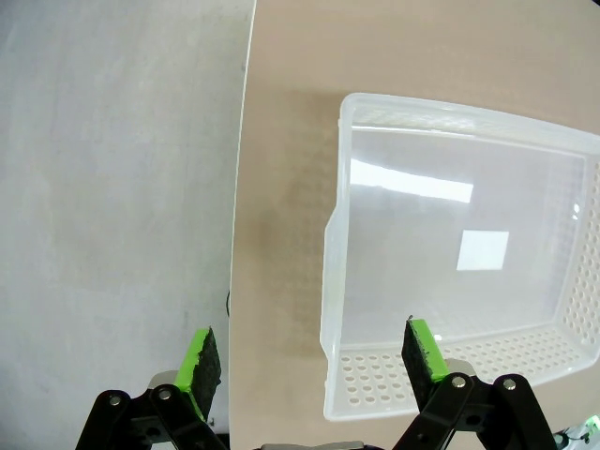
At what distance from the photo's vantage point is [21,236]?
1.124 meters

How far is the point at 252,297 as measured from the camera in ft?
0.882

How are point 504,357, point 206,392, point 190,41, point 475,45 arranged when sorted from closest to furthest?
point 206,392, point 475,45, point 504,357, point 190,41

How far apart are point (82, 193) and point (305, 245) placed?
46.43 inches

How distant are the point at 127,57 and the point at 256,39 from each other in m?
1.050

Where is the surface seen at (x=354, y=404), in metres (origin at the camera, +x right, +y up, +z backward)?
(0.040, -0.127, -0.223)

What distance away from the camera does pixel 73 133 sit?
1031 mm

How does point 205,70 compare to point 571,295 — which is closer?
point 571,295

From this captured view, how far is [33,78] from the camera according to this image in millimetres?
955

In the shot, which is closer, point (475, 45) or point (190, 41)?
point (475, 45)

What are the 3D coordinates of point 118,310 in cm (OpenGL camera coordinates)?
(-73.7, -32.9, -122.2)

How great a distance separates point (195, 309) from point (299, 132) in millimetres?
1129

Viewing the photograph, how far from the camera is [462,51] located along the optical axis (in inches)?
8.70

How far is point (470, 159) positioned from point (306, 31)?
16.1 centimetres

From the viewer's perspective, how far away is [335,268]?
18.6 centimetres

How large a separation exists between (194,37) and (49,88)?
2.057ft

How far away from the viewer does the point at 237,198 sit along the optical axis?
0.248m

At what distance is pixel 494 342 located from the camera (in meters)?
0.281

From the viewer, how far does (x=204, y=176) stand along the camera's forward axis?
109.5cm

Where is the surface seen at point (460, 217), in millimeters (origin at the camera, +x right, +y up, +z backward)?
(132, 10, -258)

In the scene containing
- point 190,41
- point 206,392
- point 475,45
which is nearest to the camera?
point 206,392

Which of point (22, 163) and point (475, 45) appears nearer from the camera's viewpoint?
point (475, 45)

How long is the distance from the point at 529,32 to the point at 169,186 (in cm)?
109.8
